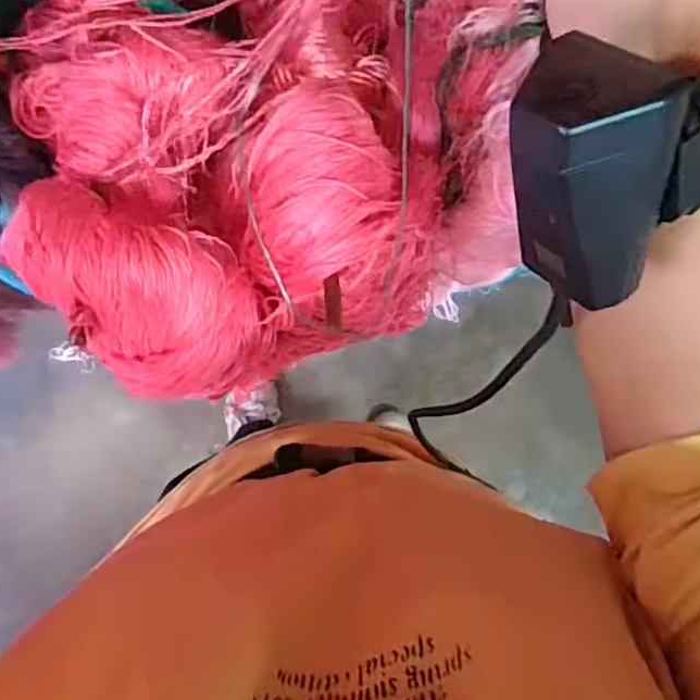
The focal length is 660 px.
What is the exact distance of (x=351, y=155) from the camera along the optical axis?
0.278 meters

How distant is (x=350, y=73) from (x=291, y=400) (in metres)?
1.111

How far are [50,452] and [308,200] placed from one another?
3.997ft

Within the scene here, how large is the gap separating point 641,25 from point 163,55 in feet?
0.677

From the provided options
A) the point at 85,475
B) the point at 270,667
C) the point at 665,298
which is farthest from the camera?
the point at 85,475

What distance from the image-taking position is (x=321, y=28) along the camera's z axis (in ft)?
0.959

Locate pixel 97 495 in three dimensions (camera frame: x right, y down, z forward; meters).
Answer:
(-0.502, 0.287, 1.337)

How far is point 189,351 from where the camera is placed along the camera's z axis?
0.977ft

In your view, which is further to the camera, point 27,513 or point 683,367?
point 27,513

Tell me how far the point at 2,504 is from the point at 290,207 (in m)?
1.285

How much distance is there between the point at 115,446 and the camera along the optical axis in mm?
1330

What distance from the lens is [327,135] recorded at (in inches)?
10.93

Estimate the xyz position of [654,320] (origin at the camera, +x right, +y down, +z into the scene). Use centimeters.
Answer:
(9.6, -1.0, 20.9)

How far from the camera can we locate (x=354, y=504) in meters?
0.324

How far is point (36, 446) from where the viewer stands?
1.317 metres

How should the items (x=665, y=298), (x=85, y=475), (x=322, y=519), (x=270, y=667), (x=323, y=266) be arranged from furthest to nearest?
(x=85, y=475) > (x=322, y=519) > (x=323, y=266) > (x=270, y=667) > (x=665, y=298)

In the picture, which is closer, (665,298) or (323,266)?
(665,298)

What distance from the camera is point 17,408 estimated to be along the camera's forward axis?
1.297 metres

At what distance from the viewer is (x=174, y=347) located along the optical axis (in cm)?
29.6

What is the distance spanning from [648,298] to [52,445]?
131.7cm

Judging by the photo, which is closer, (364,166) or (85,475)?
(364,166)

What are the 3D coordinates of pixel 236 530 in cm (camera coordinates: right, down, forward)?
(-5.0, 7.9, 29.5)

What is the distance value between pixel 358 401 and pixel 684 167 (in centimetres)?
122.8
